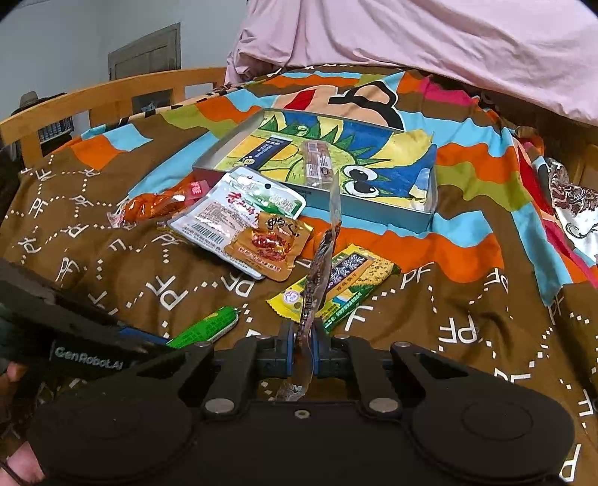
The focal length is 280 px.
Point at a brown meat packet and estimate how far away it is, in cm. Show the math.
Pixel: (271, 247)
Endpoints: (244, 229), (297, 255)
Apparent size = √((297 − 244)² + (255 − 229)²) = 59 px
Real size ≈ 6.0 cm
Depth = focal length × real size / apparent size = 280 × 6.0 / 59 = 28.5 cm
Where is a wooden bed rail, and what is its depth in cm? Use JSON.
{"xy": [107, 102], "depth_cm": 45.5}
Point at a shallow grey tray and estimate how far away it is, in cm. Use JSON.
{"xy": [383, 213], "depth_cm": 32.7}
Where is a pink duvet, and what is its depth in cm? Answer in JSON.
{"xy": [445, 39], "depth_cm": 47.5}
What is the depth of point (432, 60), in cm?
51.5
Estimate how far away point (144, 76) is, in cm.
51.0
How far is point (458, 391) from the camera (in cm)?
5.5
